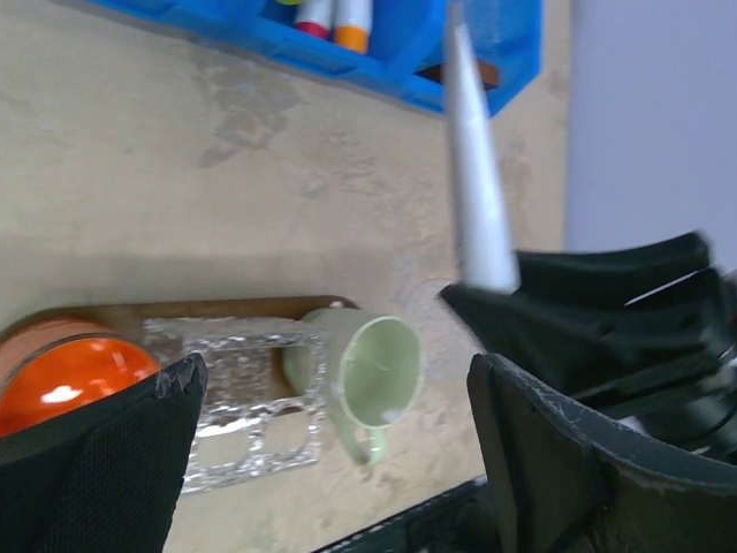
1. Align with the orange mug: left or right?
left
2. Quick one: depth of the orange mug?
approx. 244 mm
